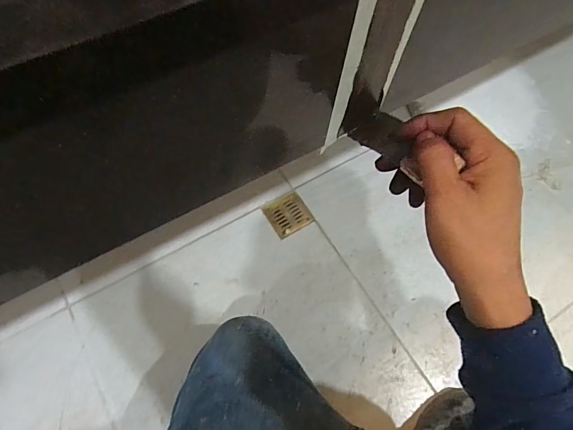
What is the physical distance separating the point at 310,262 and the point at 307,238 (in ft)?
0.218

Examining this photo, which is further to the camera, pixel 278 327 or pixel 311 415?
pixel 278 327

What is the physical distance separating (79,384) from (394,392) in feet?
2.193

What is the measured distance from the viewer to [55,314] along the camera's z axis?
83.4cm

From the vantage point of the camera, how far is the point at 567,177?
1.029 meters

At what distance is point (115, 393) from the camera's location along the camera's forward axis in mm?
783

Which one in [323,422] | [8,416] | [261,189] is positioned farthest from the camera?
[261,189]

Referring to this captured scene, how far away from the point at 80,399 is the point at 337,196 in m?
0.738

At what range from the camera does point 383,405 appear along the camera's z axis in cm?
79.0

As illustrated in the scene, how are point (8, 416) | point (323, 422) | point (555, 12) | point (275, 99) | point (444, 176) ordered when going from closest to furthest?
point (444, 176) → point (275, 99) → point (323, 422) → point (8, 416) → point (555, 12)

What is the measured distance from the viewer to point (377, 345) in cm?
84.4

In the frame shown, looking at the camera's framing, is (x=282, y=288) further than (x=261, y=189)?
No

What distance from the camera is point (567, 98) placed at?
3.877 feet

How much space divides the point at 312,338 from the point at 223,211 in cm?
38.7

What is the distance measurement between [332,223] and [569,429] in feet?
2.471

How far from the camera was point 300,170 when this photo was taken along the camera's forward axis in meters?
1.014

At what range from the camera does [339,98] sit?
0.908 feet

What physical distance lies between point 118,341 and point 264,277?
348mm

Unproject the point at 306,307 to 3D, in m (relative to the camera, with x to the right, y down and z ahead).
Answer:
(0.047, 0.214, 0.867)

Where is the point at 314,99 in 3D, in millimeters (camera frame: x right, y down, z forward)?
(22, -93, 302)

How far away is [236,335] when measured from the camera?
61.7 cm

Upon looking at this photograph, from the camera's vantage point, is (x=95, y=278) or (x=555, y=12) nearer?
(x=95, y=278)

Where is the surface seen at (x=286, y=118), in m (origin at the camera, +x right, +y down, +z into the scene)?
(0.000, -0.079, 0.305)
